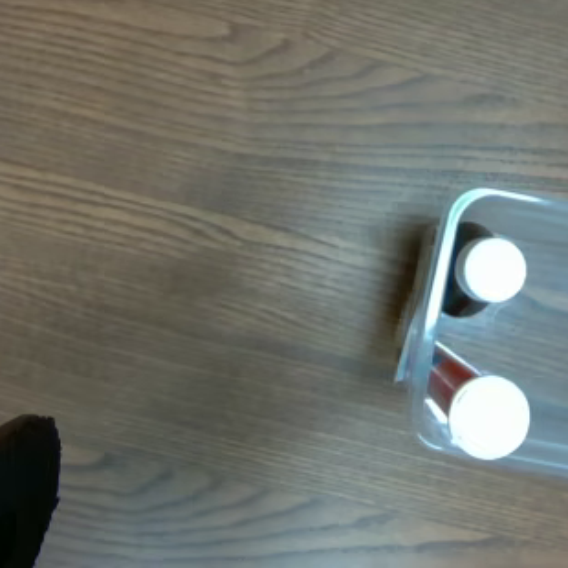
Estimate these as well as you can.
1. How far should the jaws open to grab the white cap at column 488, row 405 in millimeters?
Around 33 mm, I'd say.
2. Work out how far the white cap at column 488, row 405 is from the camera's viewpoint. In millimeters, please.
245 mm, roughly.
